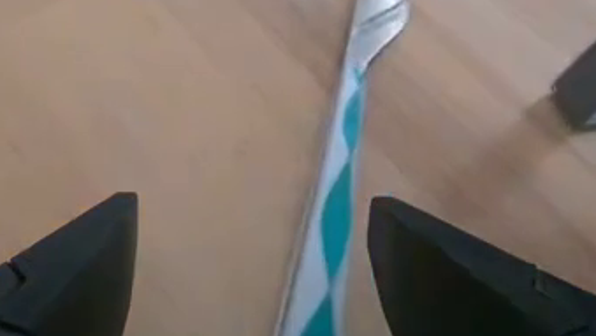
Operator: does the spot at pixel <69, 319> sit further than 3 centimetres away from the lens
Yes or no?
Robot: Yes
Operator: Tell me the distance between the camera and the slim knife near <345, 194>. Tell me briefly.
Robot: Somewhere near 14.4 centimetres.
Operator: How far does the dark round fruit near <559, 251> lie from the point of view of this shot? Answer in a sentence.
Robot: I don't see any dark round fruit in this image.
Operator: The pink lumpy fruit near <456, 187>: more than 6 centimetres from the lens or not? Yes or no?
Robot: I can't find the pink lumpy fruit in this picture.
